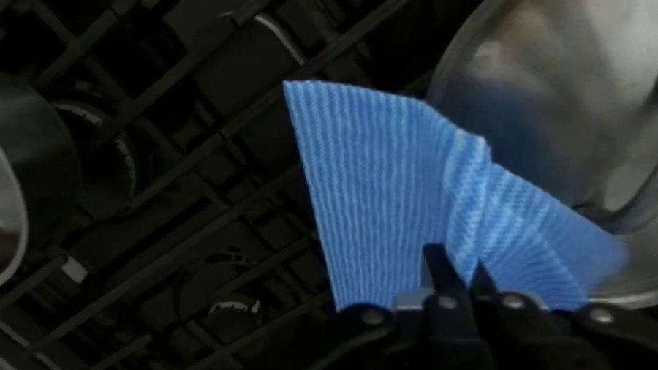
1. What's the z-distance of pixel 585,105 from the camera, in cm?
24.6 cm
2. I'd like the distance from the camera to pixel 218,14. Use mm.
392 mm
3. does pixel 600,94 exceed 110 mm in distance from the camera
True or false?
True
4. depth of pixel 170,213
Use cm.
44.9 cm
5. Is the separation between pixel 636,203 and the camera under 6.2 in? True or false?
False
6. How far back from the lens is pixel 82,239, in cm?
47.5 cm
